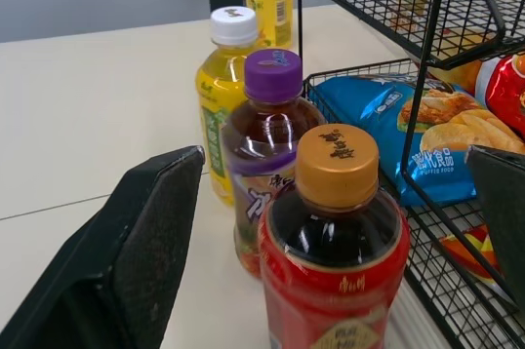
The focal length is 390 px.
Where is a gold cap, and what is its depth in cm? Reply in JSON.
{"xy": [336, 174], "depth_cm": 13.0}
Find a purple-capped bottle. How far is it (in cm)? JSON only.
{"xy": [264, 130], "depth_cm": 20.0}
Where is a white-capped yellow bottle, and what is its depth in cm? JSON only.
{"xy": [234, 23], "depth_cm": 24.0}
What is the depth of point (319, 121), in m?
0.214
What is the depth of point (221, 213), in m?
0.307
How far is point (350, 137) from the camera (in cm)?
14.6
